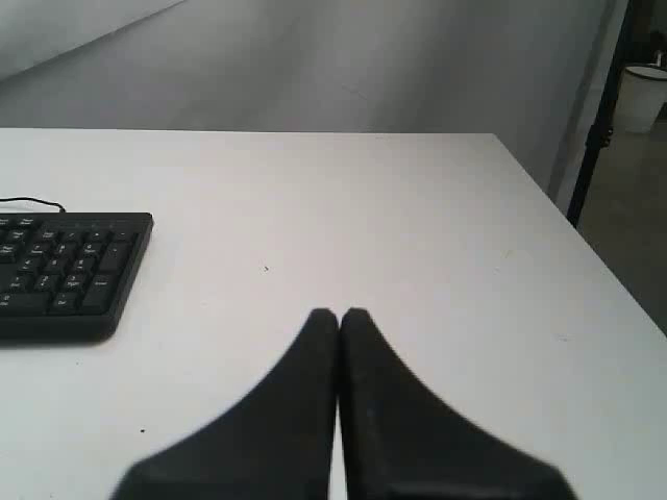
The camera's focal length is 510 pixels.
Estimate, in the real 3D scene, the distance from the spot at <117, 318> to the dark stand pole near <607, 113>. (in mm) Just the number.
835
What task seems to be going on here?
No clear task is visible
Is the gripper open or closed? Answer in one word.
Closed
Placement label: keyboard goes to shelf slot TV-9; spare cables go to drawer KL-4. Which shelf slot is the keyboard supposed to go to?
The keyboard should go to shelf slot TV-9.
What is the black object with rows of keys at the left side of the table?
A keyboard
